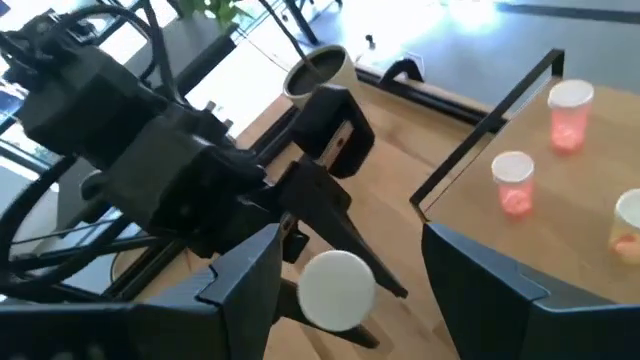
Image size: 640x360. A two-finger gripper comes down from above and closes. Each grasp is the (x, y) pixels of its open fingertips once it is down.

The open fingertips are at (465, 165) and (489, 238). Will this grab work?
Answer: No

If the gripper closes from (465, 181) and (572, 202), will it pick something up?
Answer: Yes

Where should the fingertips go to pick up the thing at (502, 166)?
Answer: [[480, 191], [551, 187]]

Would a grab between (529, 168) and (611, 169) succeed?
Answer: No

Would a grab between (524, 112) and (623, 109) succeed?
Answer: Yes

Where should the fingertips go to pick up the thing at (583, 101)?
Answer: [[532, 121], [607, 119]]

